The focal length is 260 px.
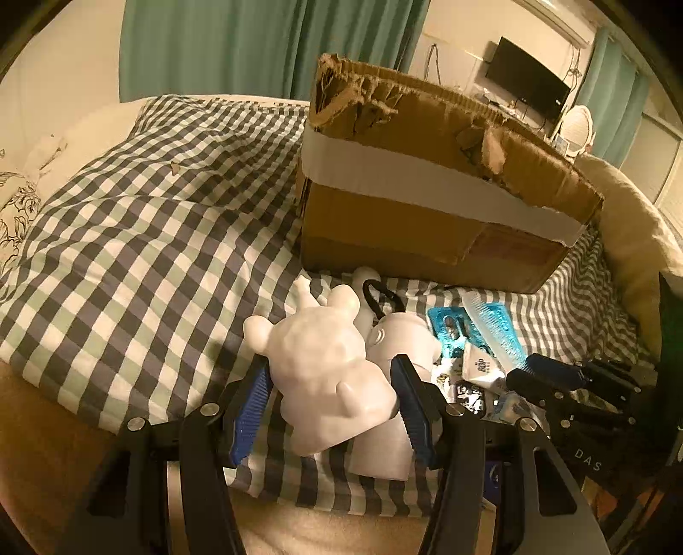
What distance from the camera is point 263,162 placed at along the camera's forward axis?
285mm

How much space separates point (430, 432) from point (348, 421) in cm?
3.1

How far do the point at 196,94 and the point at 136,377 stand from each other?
125.6cm

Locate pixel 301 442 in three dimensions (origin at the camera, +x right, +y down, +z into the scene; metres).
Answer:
(-0.012, 0.060, 0.092)

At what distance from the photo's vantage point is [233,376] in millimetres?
129

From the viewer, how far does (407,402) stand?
0.09m

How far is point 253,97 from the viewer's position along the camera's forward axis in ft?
1.54

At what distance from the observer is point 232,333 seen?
5.42 inches

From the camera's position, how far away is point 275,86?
5.071 feet

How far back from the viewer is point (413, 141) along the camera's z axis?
0.367ft

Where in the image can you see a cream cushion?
(631,238)

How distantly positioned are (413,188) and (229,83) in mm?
1416

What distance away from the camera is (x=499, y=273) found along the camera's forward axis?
0.21m

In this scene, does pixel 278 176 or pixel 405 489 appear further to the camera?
pixel 278 176

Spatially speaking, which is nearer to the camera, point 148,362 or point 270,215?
point 148,362

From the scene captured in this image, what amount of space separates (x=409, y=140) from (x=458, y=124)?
2.8 cm

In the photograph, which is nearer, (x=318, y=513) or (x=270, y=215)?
(x=318, y=513)

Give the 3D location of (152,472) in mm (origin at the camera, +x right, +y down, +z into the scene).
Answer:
(-53, 53, 50)

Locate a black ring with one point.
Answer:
(366, 290)

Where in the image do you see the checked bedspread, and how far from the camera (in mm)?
(127, 265), 101 mm
